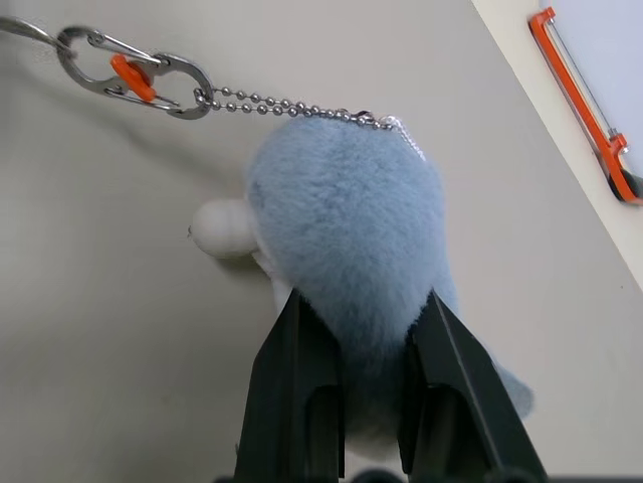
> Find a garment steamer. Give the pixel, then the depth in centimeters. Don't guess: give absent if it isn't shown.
absent
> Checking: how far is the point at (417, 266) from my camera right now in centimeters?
6.9 cm
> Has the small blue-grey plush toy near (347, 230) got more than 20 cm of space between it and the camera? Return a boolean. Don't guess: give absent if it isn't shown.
false
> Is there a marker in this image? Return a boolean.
false
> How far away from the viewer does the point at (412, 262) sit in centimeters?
6.9 cm
